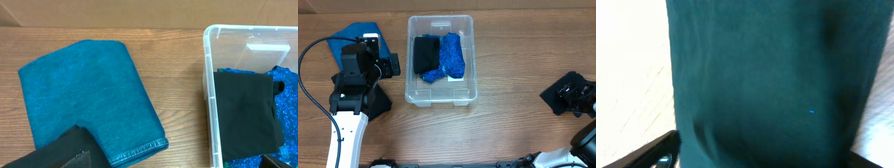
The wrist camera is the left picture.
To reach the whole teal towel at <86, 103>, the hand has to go left.
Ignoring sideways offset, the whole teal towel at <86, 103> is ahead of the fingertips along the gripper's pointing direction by 23 centimetres.
